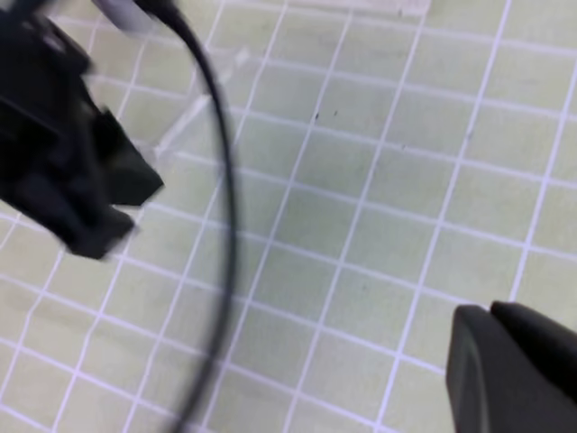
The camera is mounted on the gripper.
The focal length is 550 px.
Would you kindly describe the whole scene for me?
The view looks onto a surface of pale greenish square tiles separated by light grout lines. A black mechanical part and a blurry, curved dark cable are on the left, and another dark part reaches in at the lower right. A pale pinkish object is partly visible at the top edge, and a translucent strip is near the upper left.
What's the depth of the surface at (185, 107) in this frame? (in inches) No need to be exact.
15
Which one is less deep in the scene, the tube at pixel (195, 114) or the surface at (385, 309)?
surface at (385, 309)
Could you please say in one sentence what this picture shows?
It shows a close view of a pale tiled surface with dark mechanical parts and a blurry cable in front of it.
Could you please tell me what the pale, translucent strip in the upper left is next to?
The pale, translucent strip is next to the black mechanical part on the left.
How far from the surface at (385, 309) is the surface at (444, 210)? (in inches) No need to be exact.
3
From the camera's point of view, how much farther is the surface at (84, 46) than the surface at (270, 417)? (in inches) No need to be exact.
4
